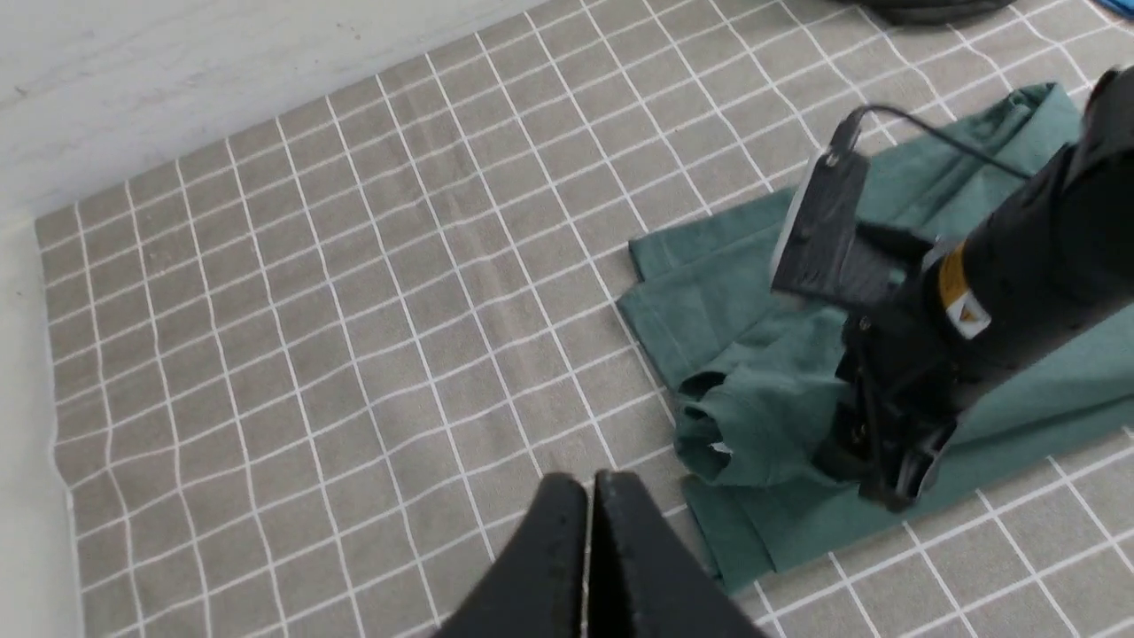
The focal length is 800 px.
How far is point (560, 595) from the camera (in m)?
0.081
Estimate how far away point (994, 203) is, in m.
0.516
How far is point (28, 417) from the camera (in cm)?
62.6
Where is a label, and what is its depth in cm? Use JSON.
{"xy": [967, 313], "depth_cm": 31.7}
